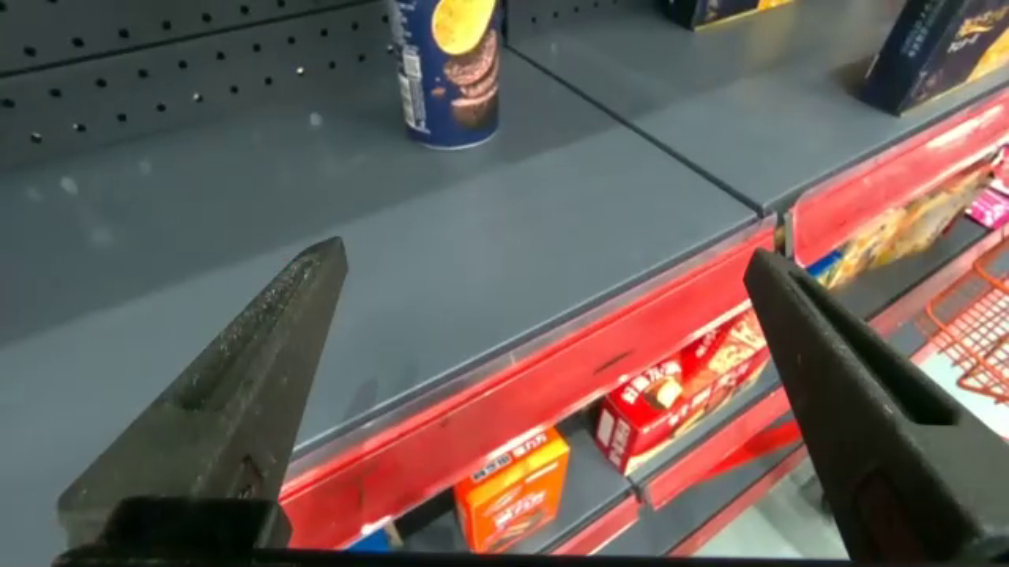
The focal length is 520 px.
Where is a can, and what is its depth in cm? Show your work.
Position in the image: (446, 30)
Edges: (398, 74), (497, 74)
Size in the image = 497 − 398 = 99 px
Physical size ≈ 5.5 cm
Depth = focal length × physical size ÷ size in the image = 520 × 5.5 ÷ 99 = 28.9 cm
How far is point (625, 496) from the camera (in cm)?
61.2
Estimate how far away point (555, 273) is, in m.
0.247
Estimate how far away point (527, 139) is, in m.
0.317
